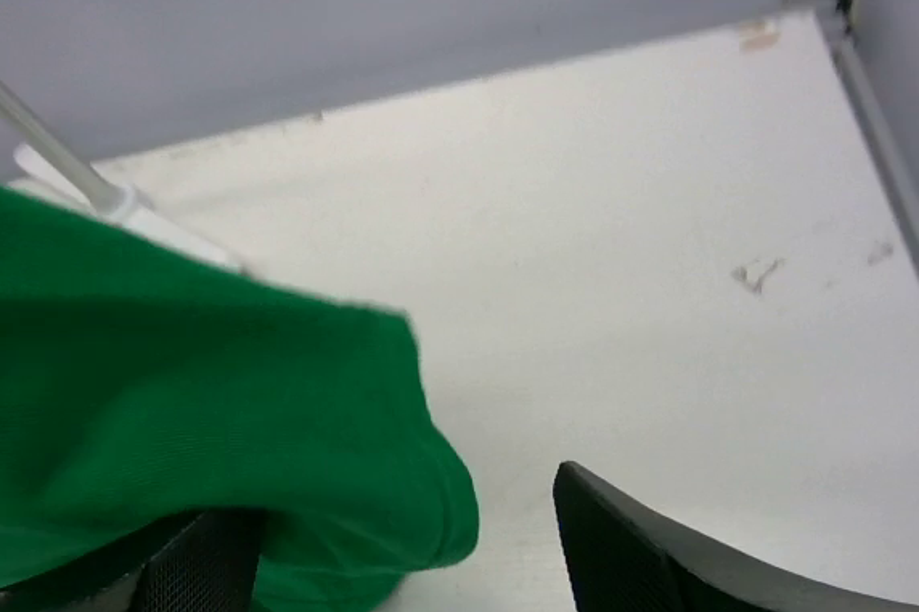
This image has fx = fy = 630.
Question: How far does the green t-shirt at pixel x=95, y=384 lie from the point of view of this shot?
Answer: around 0.11 metres

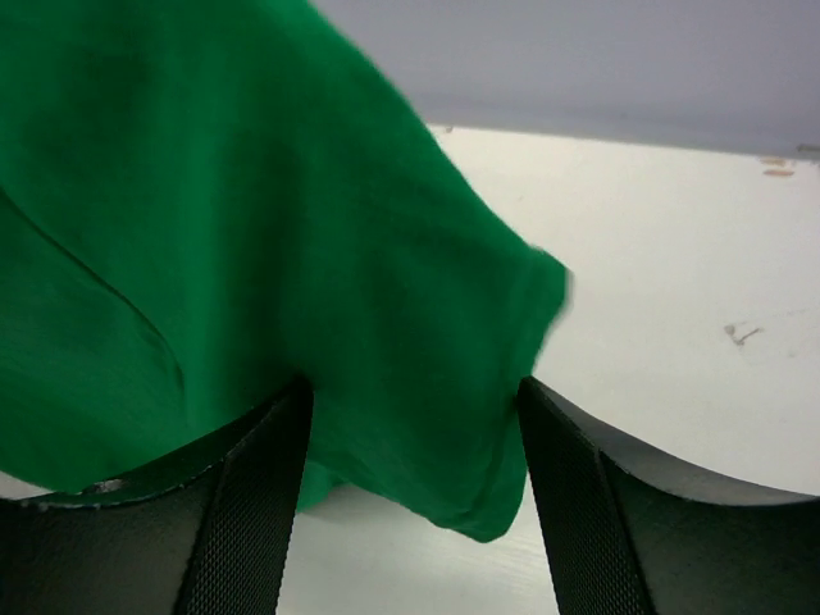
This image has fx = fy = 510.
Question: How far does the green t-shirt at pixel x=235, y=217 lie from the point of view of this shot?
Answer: around 0.12 metres

